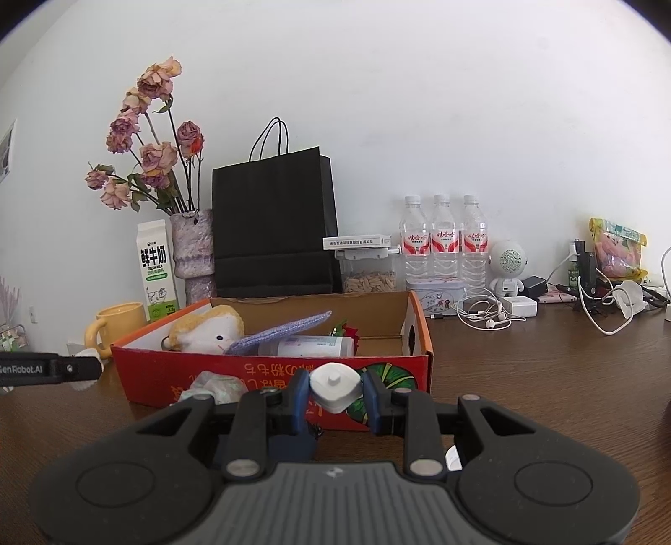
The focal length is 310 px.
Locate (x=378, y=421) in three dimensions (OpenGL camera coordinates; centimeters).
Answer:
(1.3, -3.7, -9.2)

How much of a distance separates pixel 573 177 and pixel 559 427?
2.149 ft

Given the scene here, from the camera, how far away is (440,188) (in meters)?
0.619

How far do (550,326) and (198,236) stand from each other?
711 mm

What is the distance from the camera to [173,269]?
25.78 inches

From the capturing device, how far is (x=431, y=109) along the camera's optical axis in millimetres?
579

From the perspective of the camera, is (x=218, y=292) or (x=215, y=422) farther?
(x=218, y=292)

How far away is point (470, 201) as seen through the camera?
0.583 m

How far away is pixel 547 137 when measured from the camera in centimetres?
53.5

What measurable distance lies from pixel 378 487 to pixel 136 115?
2.338 feet

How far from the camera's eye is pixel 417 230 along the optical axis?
2.018 feet

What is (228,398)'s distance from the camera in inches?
8.78

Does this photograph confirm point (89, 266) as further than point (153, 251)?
Yes

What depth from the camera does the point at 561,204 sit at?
0.567 meters

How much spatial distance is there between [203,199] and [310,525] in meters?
0.815

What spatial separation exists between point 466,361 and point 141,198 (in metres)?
0.717

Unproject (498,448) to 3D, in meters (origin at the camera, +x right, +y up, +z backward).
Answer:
(0.036, -0.033, -0.058)

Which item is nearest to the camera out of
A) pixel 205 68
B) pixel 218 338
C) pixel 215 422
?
pixel 215 422

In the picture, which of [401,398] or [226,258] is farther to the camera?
[226,258]

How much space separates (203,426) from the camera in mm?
74

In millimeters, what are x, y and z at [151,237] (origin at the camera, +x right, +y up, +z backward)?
(-409, 144, -594)

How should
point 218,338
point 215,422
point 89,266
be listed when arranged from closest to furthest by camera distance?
point 215,422, point 218,338, point 89,266

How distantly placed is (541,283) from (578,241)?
15.8cm
